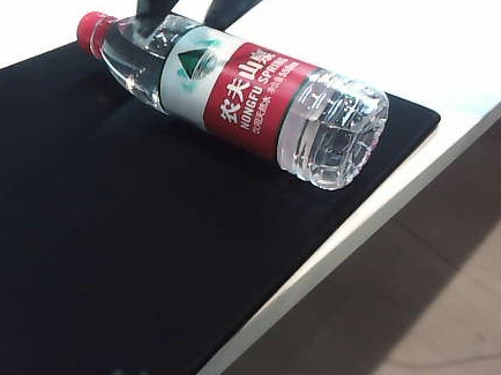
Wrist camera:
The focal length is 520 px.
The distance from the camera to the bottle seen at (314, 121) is 28.6 cm.
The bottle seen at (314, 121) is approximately 5.7 cm in width.
